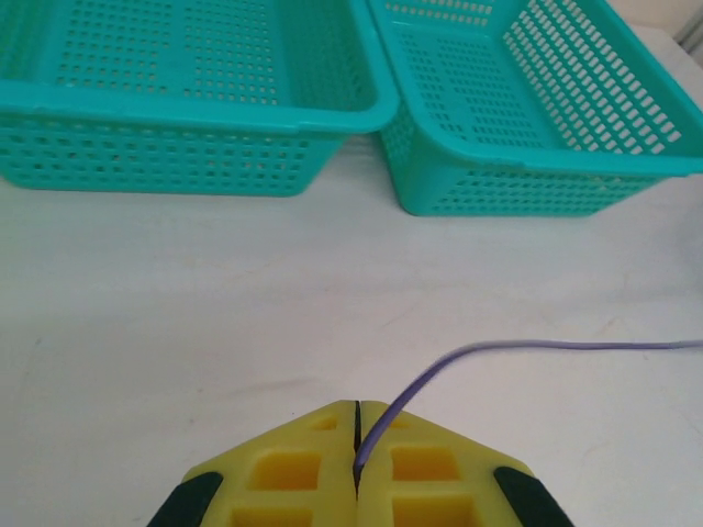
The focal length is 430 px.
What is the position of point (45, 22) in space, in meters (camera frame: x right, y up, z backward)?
(-0.244, 0.192, -0.341)

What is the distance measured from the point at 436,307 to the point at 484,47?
0.375 metres

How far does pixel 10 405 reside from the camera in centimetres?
21.0

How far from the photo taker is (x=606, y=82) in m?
0.397

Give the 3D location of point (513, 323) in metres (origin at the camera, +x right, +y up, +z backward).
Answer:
(0.117, -0.044, -0.313)

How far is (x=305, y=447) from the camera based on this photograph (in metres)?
0.072

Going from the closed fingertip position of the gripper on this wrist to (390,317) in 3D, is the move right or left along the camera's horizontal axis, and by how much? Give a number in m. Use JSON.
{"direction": "right", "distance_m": 0.024}

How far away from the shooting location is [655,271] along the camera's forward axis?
0.382 metres

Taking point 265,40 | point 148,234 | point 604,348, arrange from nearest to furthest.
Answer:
point 148,234 < point 604,348 < point 265,40

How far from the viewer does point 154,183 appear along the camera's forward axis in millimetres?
277

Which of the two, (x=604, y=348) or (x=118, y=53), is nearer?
(x=604, y=348)

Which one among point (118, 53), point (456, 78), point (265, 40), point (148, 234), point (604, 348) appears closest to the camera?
point (148, 234)

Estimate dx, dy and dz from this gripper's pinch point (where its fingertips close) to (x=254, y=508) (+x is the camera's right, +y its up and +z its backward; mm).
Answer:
(-15, 1, 34)

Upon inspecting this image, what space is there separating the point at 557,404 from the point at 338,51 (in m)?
0.286

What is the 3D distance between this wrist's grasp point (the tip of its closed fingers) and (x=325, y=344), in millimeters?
176

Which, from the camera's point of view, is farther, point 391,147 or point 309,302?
point 391,147

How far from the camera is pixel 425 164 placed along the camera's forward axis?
284 millimetres

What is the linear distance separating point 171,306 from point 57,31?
26.7cm

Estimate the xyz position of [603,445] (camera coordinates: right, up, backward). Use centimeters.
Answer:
(16.4, -11.9, -27.8)

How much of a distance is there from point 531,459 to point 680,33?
2.710 feet

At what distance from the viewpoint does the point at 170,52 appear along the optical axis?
1.214 ft

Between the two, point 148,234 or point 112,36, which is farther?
point 112,36

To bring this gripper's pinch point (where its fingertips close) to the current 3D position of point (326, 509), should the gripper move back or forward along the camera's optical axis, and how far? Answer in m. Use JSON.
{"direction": "back", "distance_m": 0.038}

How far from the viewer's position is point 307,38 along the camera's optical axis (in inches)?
14.34

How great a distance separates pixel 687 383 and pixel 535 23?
393 millimetres

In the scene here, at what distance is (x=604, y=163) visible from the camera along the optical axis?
26.8 centimetres

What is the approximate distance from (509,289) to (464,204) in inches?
2.88
